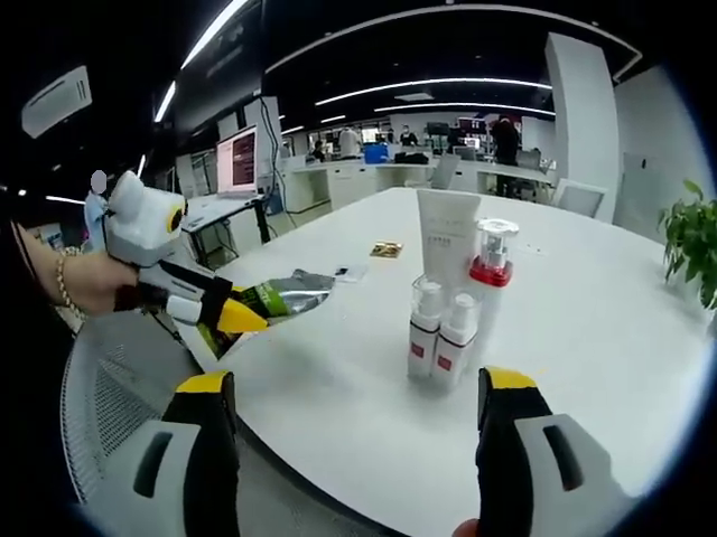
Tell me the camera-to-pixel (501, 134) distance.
2.98 meters.
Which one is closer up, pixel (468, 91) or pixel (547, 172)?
Pixel (547, 172).
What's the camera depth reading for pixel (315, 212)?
3.77 meters.
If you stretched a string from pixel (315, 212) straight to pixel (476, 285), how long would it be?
3.78 meters.
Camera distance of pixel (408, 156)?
2.53 meters.
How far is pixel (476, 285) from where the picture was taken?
0.19 meters.
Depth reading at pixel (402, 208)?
0.85 meters.
